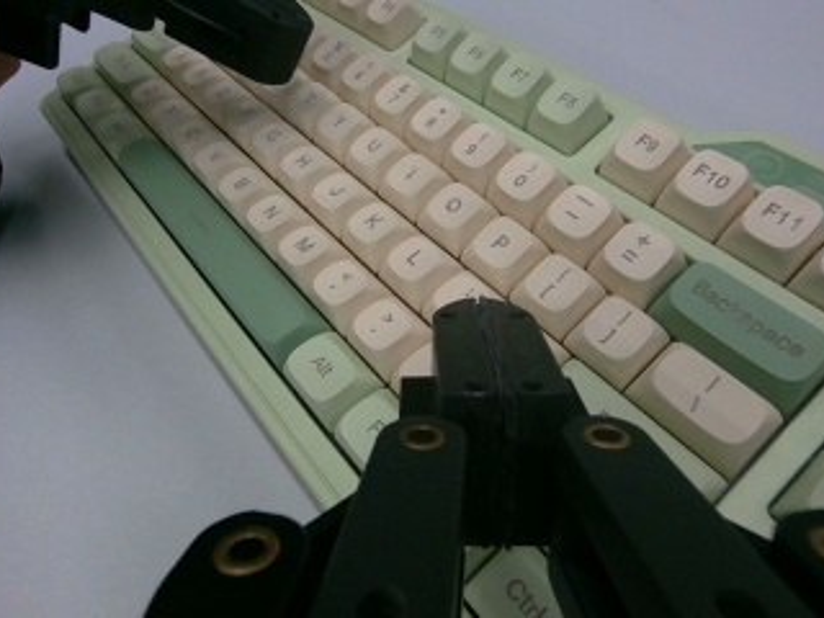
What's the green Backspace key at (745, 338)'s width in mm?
That'd be about 18 mm.
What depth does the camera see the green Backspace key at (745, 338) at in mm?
Maybe 120 mm.
